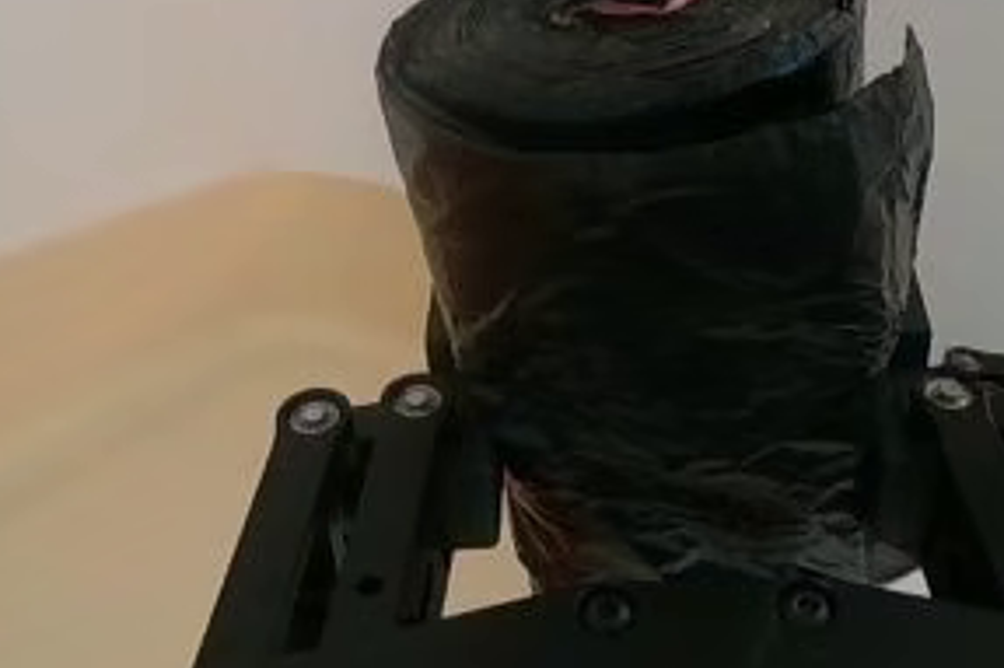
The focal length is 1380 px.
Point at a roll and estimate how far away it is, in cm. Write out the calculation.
Position in the image: (666, 187)
Edges: (427, 254), (916, 238)
Size in pixels = sqrt((916 - 427)^2 + (254 - 238)^2) = 489 px
Physical size ≈ 5.4 cm
Distance = focal length * physical size / size in pixels = 1380 * 5.4 / 489 = 15.2 cm
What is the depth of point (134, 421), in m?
0.555
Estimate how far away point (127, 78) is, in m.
0.530
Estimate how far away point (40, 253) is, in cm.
51.1
